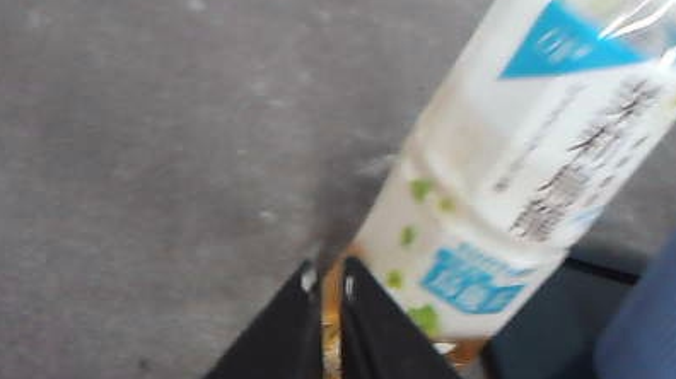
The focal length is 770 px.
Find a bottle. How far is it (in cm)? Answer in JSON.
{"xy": [576, 74], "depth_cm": 20.6}
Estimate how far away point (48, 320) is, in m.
0.269
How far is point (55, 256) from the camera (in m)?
0.291
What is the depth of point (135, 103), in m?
0.381
